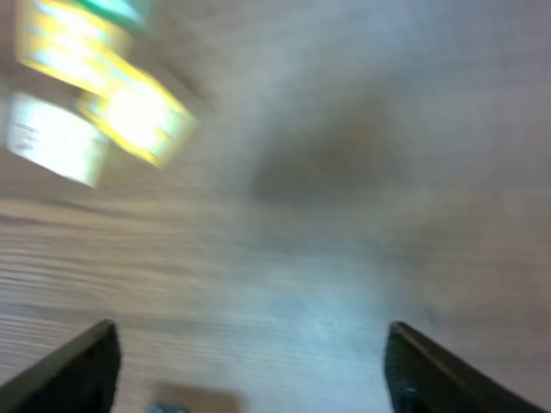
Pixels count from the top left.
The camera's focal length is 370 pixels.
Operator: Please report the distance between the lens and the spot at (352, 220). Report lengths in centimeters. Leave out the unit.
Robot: 18.2
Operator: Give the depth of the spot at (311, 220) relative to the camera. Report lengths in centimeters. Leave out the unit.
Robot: 18.6
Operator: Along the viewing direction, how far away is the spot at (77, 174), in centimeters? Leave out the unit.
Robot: 16.6
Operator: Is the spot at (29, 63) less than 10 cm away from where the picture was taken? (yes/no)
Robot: No.
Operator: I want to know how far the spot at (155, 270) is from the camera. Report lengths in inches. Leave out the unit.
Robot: 8.3
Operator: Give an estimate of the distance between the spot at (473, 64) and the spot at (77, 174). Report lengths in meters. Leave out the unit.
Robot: 0.177
